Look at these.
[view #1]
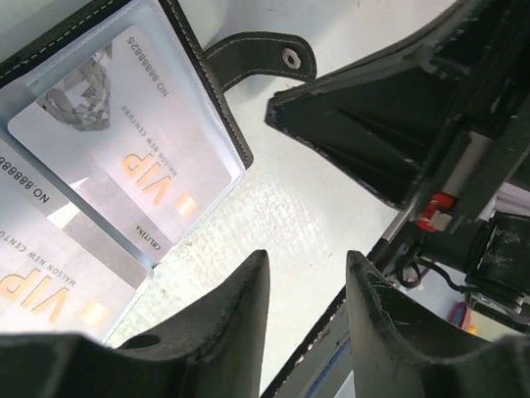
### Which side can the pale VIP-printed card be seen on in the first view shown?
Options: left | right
left

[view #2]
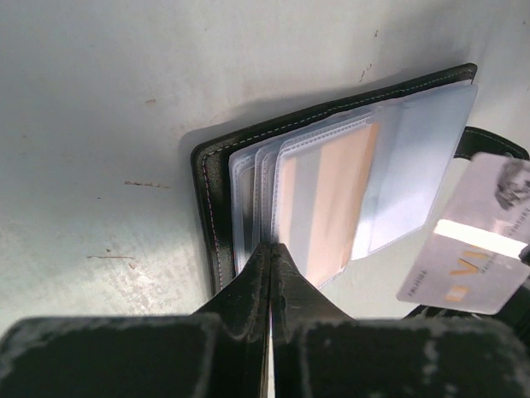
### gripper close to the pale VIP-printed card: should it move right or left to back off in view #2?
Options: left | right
left

